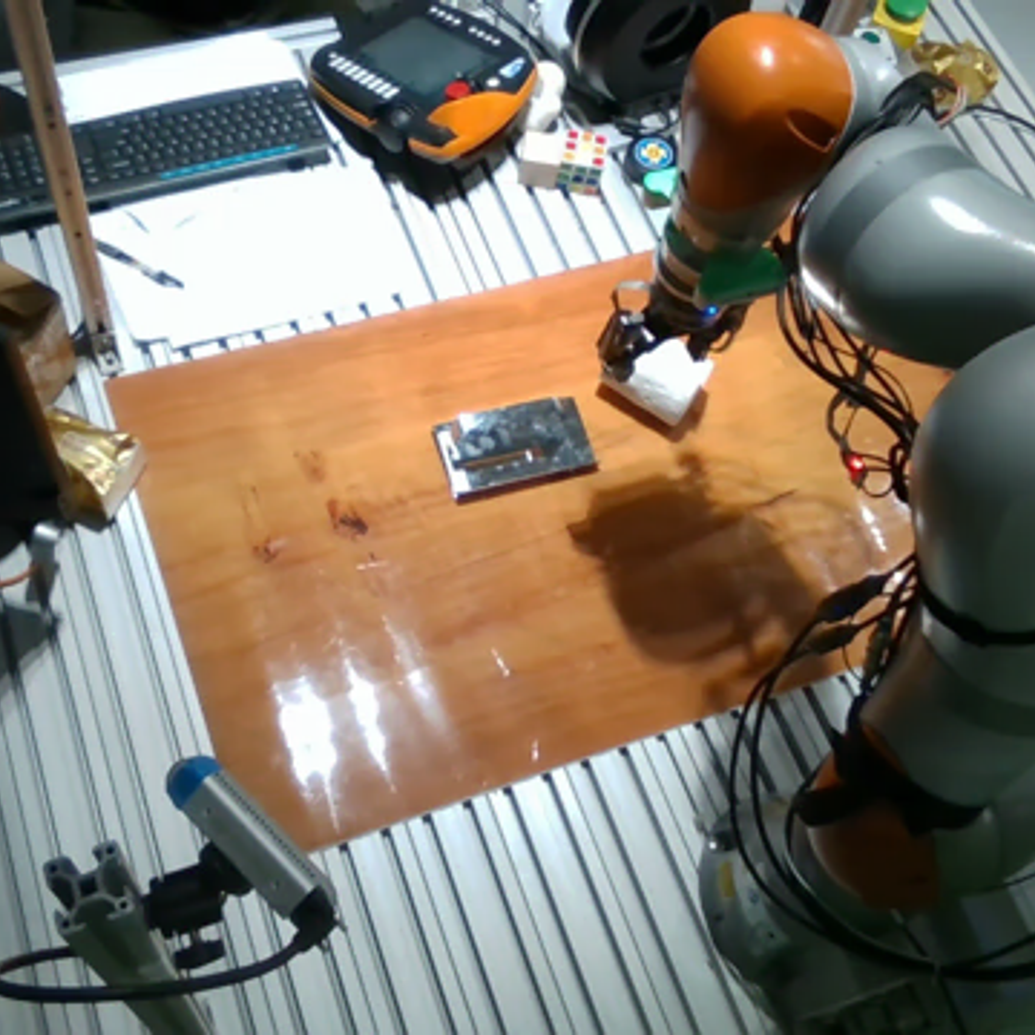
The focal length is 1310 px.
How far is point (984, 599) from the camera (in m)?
0.778
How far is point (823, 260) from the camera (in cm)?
88.4
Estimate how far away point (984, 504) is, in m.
0.719
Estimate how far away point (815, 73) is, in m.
0.955
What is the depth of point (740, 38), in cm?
95.9
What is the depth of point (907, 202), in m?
0.835
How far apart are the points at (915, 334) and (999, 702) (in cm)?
24.6
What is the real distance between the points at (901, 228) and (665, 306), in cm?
39.2
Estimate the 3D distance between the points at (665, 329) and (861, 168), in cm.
39.7
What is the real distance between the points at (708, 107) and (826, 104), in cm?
8.6
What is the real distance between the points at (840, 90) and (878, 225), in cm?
18.3
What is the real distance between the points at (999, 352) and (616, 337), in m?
0.538
